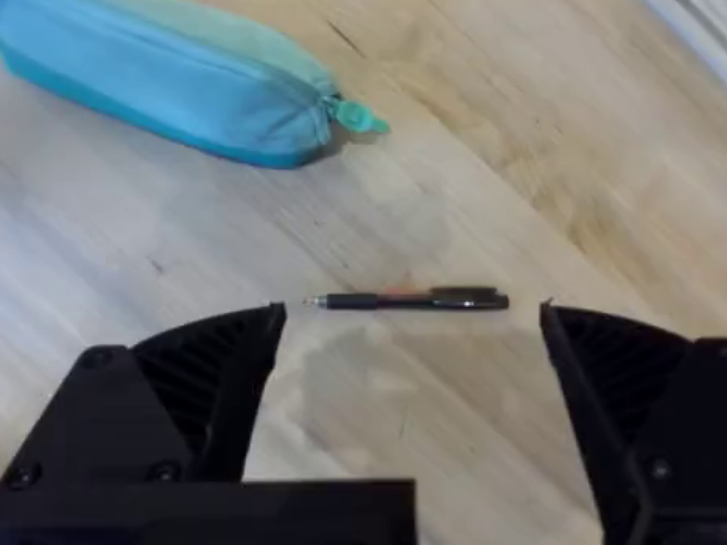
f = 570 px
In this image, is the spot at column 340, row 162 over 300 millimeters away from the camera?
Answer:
Yes.
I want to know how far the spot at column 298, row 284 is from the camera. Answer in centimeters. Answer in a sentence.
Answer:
The distance from the camera to the spot at column 298, row 284 is 40.6 centimeters.
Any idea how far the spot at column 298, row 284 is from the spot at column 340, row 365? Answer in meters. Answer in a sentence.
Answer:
The estimated distance from the spot at column 340, row 365 to the spot at column 298, row 284 is 0.064 meters.
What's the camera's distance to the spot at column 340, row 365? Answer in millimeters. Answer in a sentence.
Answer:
The spot at column 340, row 365 is at a depth of 401 millimeters.
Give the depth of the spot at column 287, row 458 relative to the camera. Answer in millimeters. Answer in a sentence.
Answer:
The range from the camera to the spot at column 287, row 458 is 398 millimeters.
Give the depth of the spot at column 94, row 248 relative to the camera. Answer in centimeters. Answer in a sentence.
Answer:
Measured from the camera, the spot at column 94, row 248 is 40.9 centimeters away.
